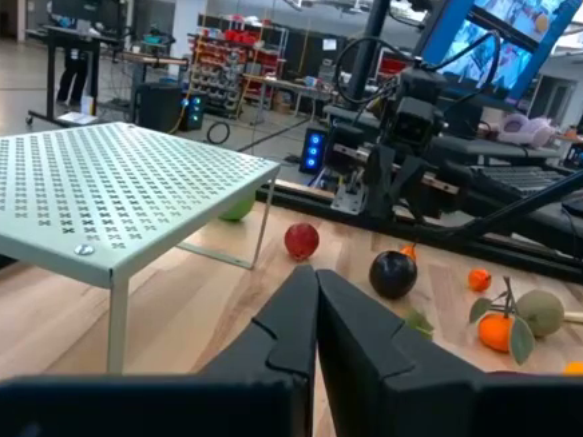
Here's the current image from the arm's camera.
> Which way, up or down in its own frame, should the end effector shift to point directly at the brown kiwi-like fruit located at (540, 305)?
down
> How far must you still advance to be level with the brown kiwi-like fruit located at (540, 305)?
0.276 m
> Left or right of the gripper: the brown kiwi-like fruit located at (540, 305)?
right
